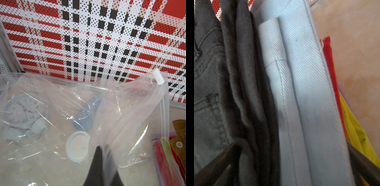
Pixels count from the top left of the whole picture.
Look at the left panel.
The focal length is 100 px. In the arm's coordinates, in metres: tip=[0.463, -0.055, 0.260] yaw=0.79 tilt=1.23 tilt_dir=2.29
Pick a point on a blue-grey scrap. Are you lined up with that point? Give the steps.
Blue-grey scrap: at (85, 115)
Where the gripper would land if it went straight down: (81, 179)
Gap right in the image ≈ -0.010 m (as if seen from straight overhead; perspective puts the point's pixel right of the landing spot)
Gap up in the image ≈ 0.170 m
Image right, in the arm's axes = (cos(yaw), sin(yaw)) = (cos(0.79), sin(0.79)) = (0.704, 0.710)
Image up, in the arm's axes = (-sin(yaw), cos(yaw)) = (-0.710, 0.704)
Move = gap right · image right + gap up · image up = -0.010 · (0.704, 0.710) + 0.170 · (-0.710, 0.704) = (-0.128, 0.113) m
Target = tip + move = (0.463, -0.055) + (-0.128, 0.113) = (0.335, 0.058) m
Distance to move = √((-0.128)² + 0.113²) = 0.171 m
Lined up (within 0.02 m)? 0.171 ≥ 0.02, so no
